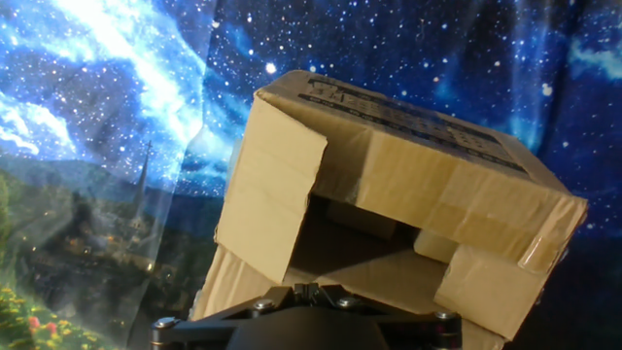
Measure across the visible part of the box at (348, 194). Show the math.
True span ≈ 20.5 cm
Edge pixels: (236, 160), (556, 259)
Apparent span = √((556 − 236)² + (259 − 160)²) = 335 px
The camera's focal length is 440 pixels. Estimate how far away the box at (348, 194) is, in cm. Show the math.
Distance = focal length × true span ÷ apparent span = 440 × 20.5 ÷ 335 = 26.9 cm
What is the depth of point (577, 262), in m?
0.423
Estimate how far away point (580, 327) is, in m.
0.447
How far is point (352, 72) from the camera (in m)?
0.382
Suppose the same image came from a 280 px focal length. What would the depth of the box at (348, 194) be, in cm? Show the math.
Distance = focal length × true span ÷ apparent span = 280 × 20.5 ÷ 335 = 17.1 cm
